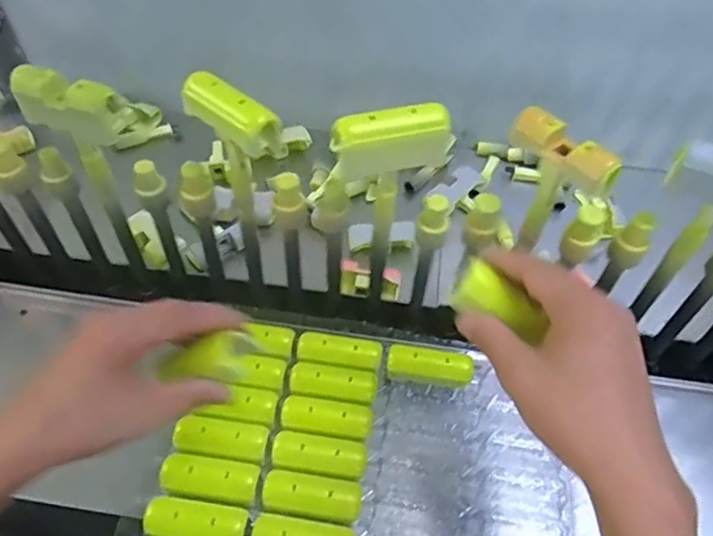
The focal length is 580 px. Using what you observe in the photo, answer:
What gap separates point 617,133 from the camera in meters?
0.703

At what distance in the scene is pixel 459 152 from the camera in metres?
0.748

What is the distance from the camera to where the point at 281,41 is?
68.8 centimetres

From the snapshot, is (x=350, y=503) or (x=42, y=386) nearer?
(x=42, y=386)

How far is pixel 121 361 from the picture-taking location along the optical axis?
33.5 centimetres

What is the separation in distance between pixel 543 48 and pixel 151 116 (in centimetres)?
49.1

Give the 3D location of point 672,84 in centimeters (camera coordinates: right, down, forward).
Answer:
(36.2, -21.0, 66.5)

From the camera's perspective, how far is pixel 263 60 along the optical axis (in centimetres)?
69.9

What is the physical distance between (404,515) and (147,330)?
26.2 cm

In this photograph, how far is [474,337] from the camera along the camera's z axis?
34.8 cm

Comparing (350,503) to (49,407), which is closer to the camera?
(49,407)

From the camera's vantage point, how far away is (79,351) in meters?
0.333

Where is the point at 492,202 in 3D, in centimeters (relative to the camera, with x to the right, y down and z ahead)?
(10.2, -4.9, 43.5)

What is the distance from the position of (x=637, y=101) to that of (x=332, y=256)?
42.9cm

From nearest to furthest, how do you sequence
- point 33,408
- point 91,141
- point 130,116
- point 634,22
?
1. point 33,408
2. point 91,141
3. point 634,22
4. point 130,116

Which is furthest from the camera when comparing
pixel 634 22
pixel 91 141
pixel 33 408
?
pixel 634 22

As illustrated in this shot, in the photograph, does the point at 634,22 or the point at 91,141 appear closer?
the point at 91,141

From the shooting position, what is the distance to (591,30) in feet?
2.232

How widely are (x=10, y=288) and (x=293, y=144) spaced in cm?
35.0

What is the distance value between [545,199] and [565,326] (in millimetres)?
141

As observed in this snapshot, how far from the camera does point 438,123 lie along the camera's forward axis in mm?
389

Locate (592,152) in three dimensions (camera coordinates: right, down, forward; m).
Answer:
(0.152, -0.074, 0.373)

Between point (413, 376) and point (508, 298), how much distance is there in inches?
7.41
